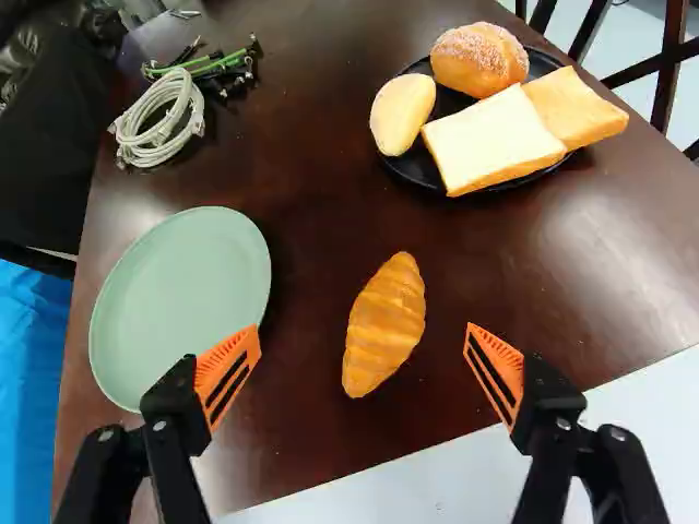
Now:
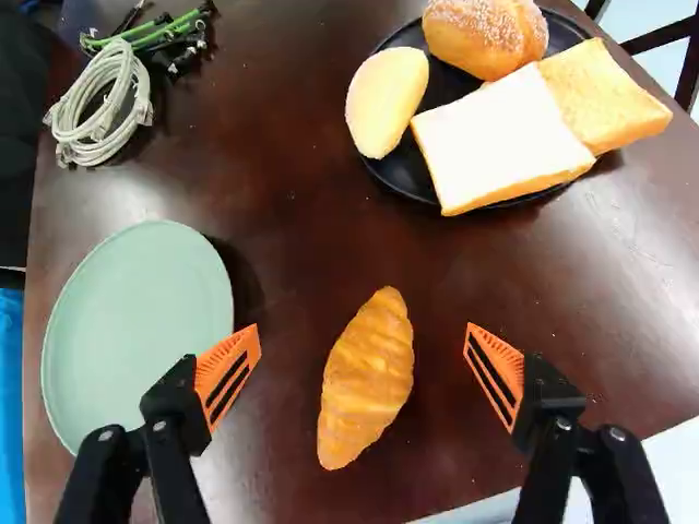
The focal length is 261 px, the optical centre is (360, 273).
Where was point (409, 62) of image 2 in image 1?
[420, 84]
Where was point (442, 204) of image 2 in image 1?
[447, 188]
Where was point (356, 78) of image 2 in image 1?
[378, 95]
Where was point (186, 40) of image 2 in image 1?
[235, 72]
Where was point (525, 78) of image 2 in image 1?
[511, 93]
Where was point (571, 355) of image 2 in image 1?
[559, 306]
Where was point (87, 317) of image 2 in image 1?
[137, 286]
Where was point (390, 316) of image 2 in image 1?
[405, 269]
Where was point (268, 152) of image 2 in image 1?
[302, 156]
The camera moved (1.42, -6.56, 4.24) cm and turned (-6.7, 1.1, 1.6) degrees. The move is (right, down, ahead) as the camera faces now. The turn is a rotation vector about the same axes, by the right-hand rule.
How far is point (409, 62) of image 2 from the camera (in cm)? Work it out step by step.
Same point in image 1: (420, 84)
Lens distortion: small
Without the rotation = (420, 84) rotated by (6.7, -1.1, -1.6) degrees = (414, 32)
Parallax in y = 32 − 62 = -30 px
Pixels from centre = 32 − 273 = -241 px
Depth = (focal length × move down − pixels from centre × move ahead) ÷ parallax = (261 × (-6.56) − (-241) × 4.24) ÷ (-30) = (-1712.16 − (-1021.84)) ÷ (-30) = -690.32 ÷ (-30) = 23.0 cm
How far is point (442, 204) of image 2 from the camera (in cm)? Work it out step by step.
Same point in image 1: (447, 188)
Lens distortion: small
Without the rotation = (447, 188) rotated by (6.7, -1.1, -1.6) degrees = (442, 151)
Parallax in y = 151 − 204 = -53 px
Pixels from centre = 151 − 273 = -122 px
Depth = (focal length × move down − pixels from centre × move ahead) ÷ parallax = (261 × (-6.56) − (-122) × 4.24) ÷ (-53) = (-1712.16 − (-517.28)) ÷ (-53) = -1194.88 ÷ (-53) = 22.5 cm
